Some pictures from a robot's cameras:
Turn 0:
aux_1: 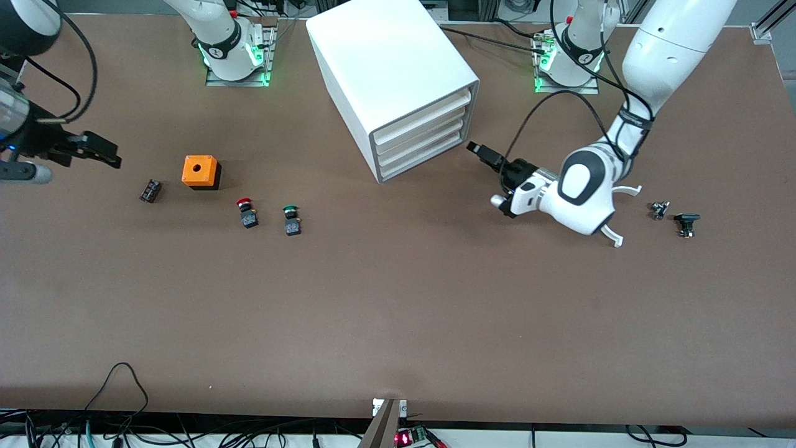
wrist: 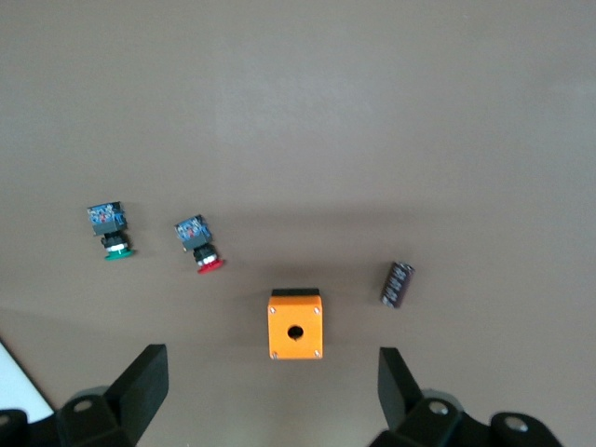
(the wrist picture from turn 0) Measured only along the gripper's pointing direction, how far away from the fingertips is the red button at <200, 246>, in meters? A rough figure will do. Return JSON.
{"estimate_m": 0.34}
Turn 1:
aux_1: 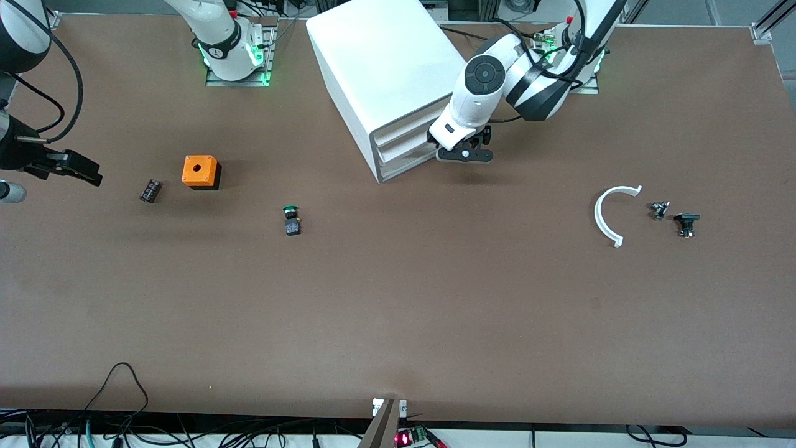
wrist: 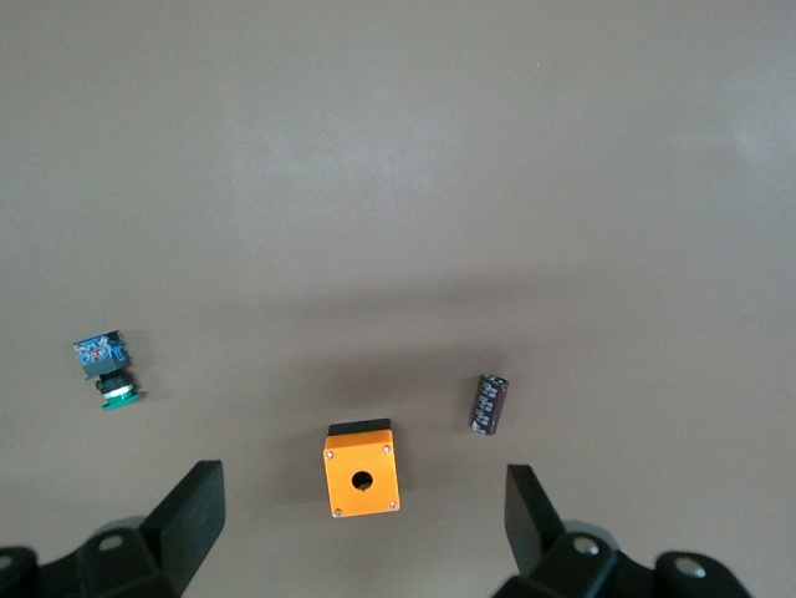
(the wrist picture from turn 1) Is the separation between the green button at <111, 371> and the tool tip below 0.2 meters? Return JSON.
{"estimate": false}
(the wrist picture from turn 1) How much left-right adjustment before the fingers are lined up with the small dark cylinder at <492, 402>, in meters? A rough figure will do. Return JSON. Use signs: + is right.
{"right_m": 0.11}
